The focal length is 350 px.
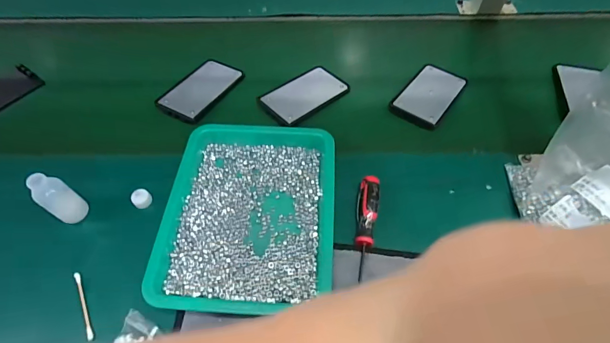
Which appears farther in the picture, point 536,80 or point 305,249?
point 536,80

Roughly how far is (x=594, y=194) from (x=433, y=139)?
179 millimetres

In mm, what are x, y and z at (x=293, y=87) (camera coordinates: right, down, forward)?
(-17, -122, 514)

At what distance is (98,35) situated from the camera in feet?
2.172

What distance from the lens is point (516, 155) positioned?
44.1cm

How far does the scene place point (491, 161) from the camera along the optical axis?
1.443 feet

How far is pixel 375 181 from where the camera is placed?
0.398 m

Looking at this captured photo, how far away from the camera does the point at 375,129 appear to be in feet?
1.602

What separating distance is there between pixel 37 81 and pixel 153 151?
247 millimetres

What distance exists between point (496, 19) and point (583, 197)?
381 millimetres

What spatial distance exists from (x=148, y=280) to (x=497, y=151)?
16.94 inches

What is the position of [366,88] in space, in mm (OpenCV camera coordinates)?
(89, -121, 514)

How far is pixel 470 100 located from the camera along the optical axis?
0.502 meters

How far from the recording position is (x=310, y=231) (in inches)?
14.90

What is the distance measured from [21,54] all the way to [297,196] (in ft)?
1.822

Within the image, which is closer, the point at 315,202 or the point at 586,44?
the point at 315,202

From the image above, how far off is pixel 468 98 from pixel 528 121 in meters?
0.081

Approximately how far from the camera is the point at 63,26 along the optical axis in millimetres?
632

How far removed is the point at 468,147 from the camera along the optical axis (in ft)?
1.505

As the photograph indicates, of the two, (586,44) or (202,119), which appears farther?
(586,44)

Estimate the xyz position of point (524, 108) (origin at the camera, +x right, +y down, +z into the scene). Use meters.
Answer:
(0.305, -0.087, 0.492)

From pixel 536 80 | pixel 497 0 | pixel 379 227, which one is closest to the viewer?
pixel 379 227

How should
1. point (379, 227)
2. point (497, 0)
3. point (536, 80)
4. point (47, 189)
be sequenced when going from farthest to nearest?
point (497, 0)
point (536, 80)
point (379, 227)
point (47, 189)
